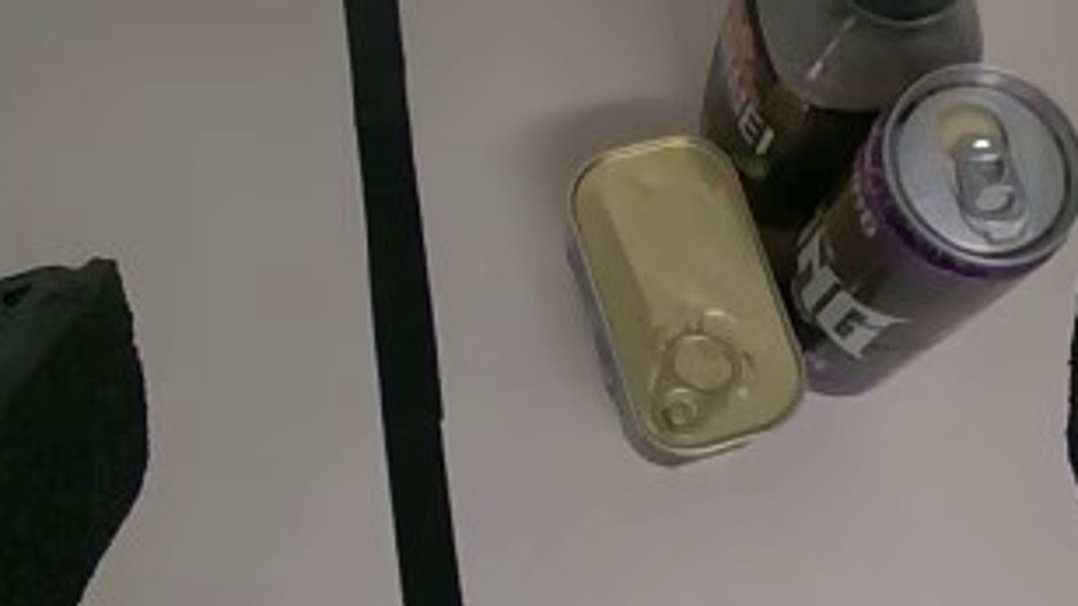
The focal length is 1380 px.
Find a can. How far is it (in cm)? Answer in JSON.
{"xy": [957, 201], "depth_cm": 34.8}
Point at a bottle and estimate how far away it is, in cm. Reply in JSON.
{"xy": [855, 1], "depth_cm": 36.5}
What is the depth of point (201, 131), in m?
0.47
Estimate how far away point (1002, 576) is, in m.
0.47
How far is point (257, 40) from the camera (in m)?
0.49
